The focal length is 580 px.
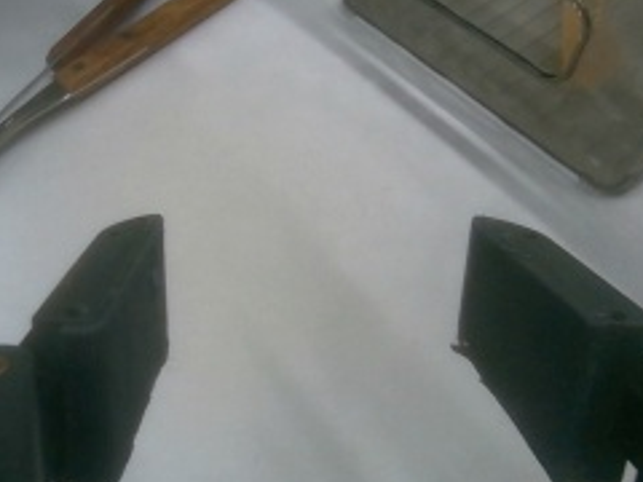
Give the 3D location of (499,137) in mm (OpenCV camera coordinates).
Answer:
(67, -40, 229)

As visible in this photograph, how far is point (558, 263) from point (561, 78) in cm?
13.0

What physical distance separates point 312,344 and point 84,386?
123mm

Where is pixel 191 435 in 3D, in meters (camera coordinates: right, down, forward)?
(-0.039, 0.057, 0.171)

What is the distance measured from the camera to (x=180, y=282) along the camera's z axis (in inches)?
7.74

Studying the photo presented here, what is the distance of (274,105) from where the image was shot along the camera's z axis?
239mm

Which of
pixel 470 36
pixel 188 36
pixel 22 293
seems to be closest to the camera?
pixel 22 293

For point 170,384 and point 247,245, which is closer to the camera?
point 170,384

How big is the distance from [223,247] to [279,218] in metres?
0.023

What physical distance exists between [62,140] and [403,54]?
149 mm

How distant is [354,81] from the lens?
0.805ft

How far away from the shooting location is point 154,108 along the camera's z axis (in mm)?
239

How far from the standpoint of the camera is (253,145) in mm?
228

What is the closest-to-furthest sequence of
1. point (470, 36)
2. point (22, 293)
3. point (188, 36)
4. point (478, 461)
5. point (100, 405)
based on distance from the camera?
point (100, 405) → point (478, 461) → point (22, 293) → point (470, 36) → point (188, 36)

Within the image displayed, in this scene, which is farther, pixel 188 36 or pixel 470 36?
pixel 188 36

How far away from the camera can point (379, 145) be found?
0.746ft

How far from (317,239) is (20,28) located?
188 millimetres

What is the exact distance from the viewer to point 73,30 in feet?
0.793

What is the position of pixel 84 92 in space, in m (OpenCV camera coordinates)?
(-0.101, -0.063, 0.235)

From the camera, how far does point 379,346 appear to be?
0.611 feet

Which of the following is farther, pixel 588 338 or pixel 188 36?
pixel 188 36

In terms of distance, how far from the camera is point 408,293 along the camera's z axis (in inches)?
7.70

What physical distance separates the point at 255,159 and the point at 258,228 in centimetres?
3.2
